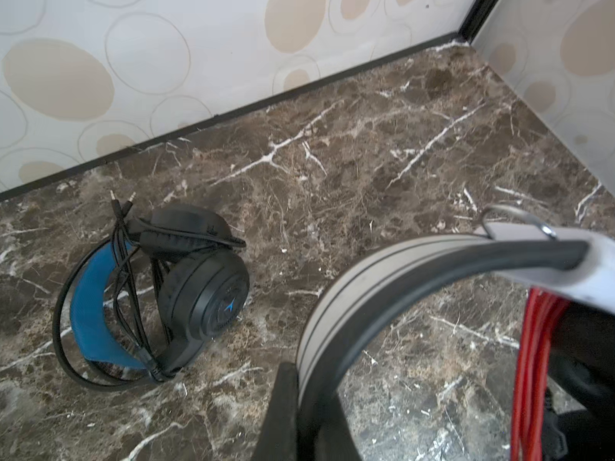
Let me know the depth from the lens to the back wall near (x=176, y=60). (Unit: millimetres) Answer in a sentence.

The scene depth at the back wall near (x=176, y=60) is 369 millimeters.

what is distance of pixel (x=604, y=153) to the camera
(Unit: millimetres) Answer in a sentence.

The distance between the camera and pixel (x=604, y=153) comes out to 487 millimeters.

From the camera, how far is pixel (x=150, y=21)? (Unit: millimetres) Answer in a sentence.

The image puts pixel (x=150, y=21) at a depth of 319 millimeters.

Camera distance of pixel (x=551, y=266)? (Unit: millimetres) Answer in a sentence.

Pixel (x=551, y=266) is at a depth of 69 millimeters.

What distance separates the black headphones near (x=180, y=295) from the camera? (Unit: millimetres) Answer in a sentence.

The black headphones near (x=180, y=295) lie at roughly 246 millimeters from the camera.

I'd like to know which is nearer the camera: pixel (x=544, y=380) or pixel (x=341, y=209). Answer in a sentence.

In this photo, of pixel (x=544, y=380) and pixel (x=341, y=209), the one closer to the camera is pixel (x=544, y=380).

